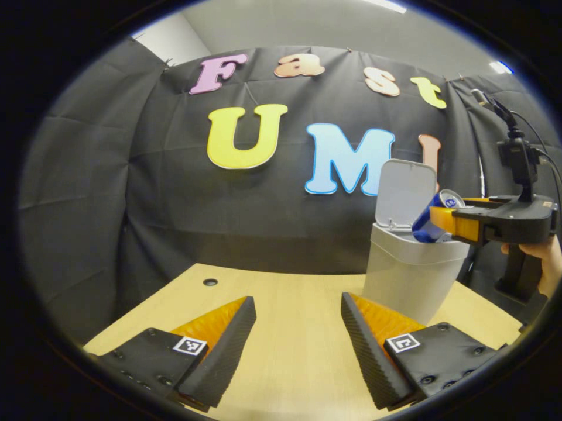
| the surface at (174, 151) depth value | 685 millimetres |
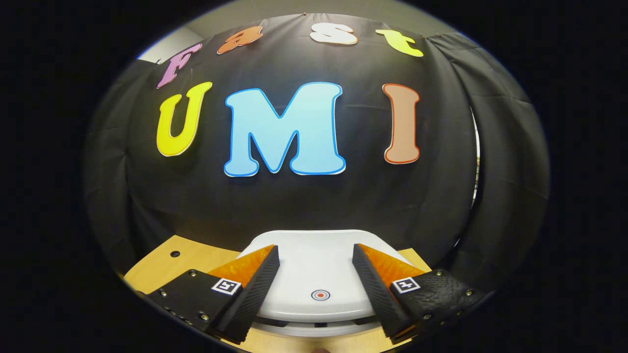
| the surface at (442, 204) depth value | 465 millimetres |
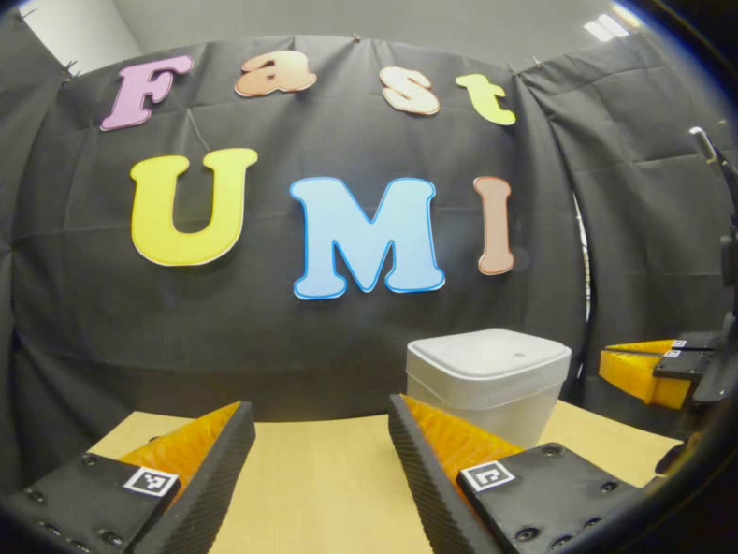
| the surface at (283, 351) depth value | 642 millimetres |
